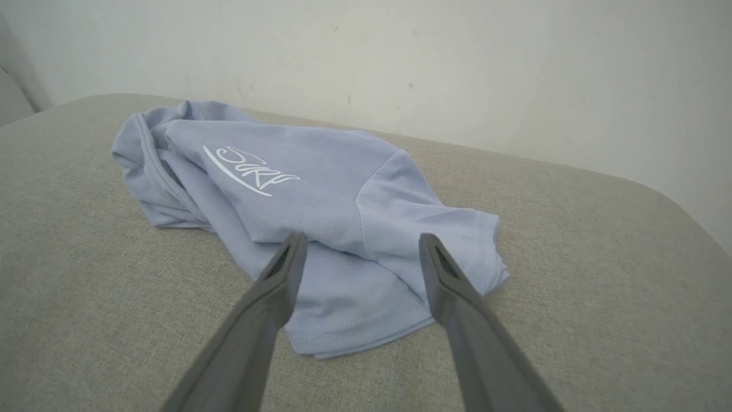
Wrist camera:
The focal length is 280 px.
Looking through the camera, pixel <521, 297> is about 21.7 centimeters away.
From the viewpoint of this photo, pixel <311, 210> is 17.9 centimeters away.
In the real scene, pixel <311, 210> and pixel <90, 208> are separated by 23.2 centimeters, point to point.
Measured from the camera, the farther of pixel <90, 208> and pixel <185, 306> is pixel <90, 208>.
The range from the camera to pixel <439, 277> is 8.5 centimeters.
